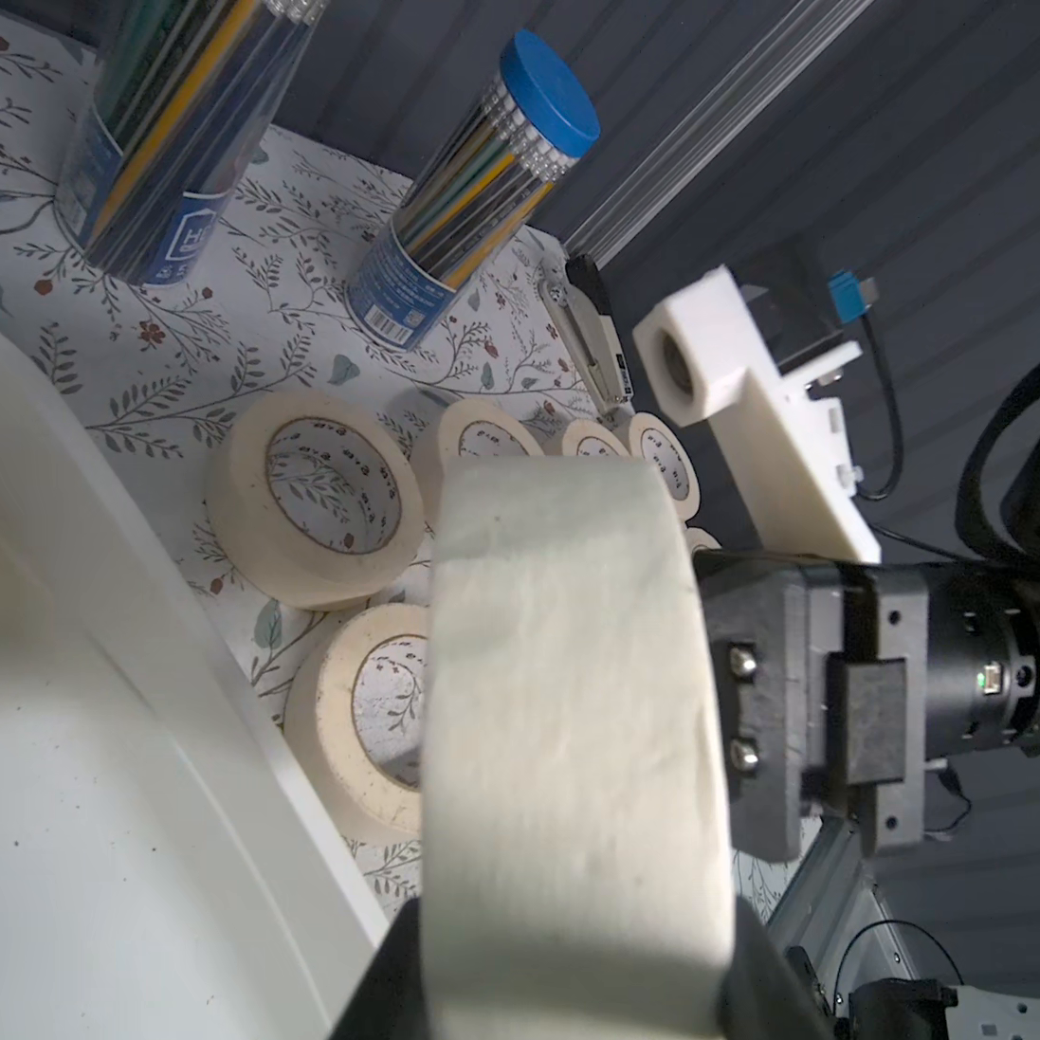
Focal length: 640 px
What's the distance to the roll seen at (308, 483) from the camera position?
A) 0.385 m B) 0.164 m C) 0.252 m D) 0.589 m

A) 0.385 m

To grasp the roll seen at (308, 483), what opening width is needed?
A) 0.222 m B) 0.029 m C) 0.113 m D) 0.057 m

C) 0.113 m

